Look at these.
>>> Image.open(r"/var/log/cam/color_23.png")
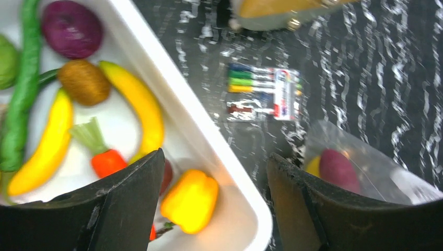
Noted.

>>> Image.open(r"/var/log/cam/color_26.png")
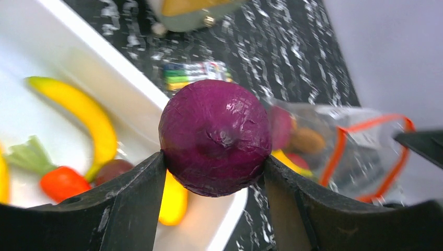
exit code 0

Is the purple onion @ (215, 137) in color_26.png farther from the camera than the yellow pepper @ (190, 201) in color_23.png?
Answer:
no
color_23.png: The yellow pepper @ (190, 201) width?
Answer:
69 millimeters
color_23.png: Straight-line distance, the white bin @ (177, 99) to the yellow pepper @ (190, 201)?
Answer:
151 millimeters
